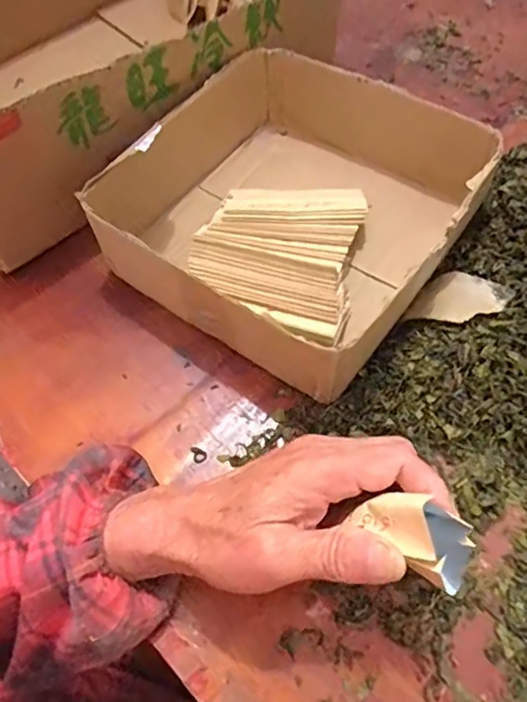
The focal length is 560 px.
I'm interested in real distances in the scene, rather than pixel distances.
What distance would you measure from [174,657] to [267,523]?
123 millimetres

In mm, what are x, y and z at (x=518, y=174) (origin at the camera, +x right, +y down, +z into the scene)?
(198, -138, 441)

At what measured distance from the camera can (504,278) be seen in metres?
0.397

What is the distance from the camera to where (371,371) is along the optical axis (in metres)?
0.384

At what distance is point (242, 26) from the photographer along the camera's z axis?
43.6 centimetres

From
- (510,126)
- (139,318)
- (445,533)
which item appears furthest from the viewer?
(510,126)

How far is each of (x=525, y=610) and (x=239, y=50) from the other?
445mm

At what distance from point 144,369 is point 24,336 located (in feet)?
0.348

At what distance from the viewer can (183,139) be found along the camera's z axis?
0.438 metres

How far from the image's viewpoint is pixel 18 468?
38.0 cm

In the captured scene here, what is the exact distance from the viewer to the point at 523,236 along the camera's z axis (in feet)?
1.313

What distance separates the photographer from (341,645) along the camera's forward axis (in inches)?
12.85

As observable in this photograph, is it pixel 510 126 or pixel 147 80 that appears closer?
pixel 147 80

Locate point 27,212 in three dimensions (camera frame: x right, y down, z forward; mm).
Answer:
(-180, -106, 426)

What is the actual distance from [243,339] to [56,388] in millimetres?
146

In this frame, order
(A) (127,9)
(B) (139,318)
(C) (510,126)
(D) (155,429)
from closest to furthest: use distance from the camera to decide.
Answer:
(D) (155,429) < (B) (139,318) < (C) (510,126) < (A) (127,9)

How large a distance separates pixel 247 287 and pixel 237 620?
8.35 inches

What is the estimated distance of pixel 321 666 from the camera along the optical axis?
321mm

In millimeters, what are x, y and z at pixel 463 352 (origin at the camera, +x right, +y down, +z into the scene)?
(131, 1, 372)

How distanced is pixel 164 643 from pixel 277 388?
0.570 feet

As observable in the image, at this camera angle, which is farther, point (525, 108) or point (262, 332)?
point (525, 108)

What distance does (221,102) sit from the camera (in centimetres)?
44.6

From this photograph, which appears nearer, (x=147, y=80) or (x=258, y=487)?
(x=258, y=487)
